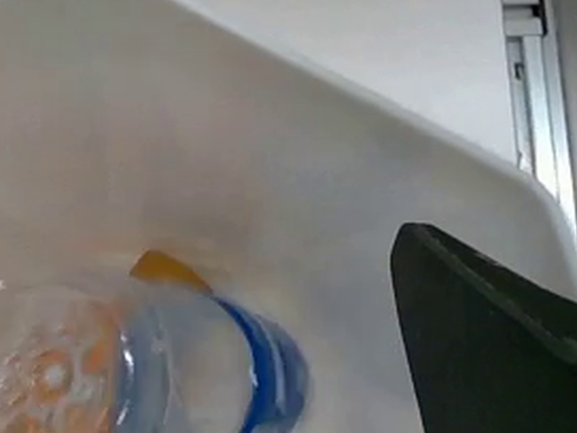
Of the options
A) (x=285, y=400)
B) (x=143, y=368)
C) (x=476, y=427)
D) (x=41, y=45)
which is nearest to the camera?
(x=476, y=427)

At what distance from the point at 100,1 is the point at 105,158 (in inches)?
3.58

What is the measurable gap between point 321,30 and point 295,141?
28.2 centimetres

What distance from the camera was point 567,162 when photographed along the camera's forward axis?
48.3 centimetres

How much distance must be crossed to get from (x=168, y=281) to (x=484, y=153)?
23.9 centimetres

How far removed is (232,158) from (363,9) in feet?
0.865

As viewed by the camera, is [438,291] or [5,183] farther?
[5,183]

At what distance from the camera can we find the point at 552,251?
0.155 metres

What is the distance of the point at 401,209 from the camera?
0.621 ft

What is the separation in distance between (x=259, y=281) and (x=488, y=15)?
0.664 feet

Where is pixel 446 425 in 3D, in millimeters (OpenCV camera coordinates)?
(22, 30, 127)

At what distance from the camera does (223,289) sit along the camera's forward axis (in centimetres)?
38.2

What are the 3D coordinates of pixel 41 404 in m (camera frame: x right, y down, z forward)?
(-0.102, 0.077, 0.338)

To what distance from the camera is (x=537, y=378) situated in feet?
0.316

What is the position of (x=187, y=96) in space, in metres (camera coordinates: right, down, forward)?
(-0.023, -0.027, 0.184)

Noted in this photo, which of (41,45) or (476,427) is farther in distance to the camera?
(41,45)

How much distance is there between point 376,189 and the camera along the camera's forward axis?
0.185 meters

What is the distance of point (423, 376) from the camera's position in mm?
139

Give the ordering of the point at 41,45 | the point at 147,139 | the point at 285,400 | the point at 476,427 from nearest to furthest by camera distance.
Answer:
the point at 476,427 → the point at 41,45 → the point at 147,139 → the point at 285,400

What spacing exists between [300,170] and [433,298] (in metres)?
0.072

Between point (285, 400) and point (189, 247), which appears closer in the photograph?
point (189, 247)

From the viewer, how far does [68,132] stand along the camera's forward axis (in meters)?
0.212

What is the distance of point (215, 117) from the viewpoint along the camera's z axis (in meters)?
0.192
